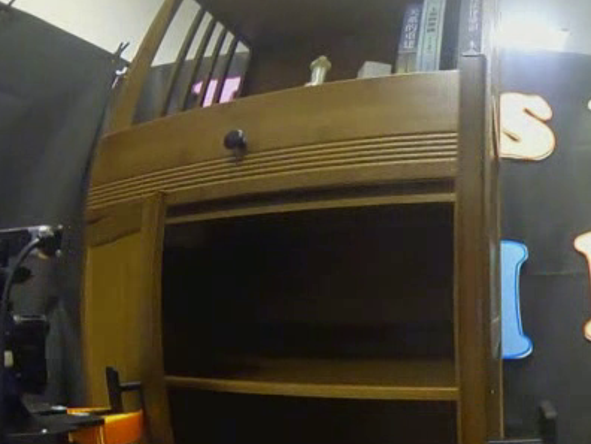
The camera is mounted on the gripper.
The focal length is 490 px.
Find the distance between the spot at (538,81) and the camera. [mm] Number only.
1293
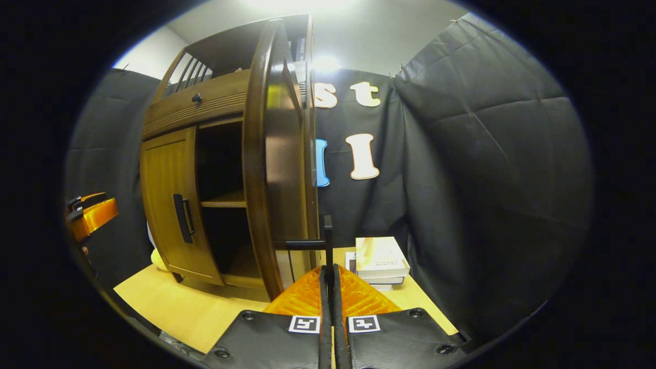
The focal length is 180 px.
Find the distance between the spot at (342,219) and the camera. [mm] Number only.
1105
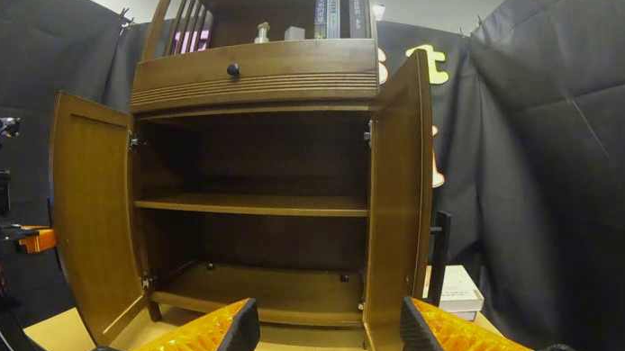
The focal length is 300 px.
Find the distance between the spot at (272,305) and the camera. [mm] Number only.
638
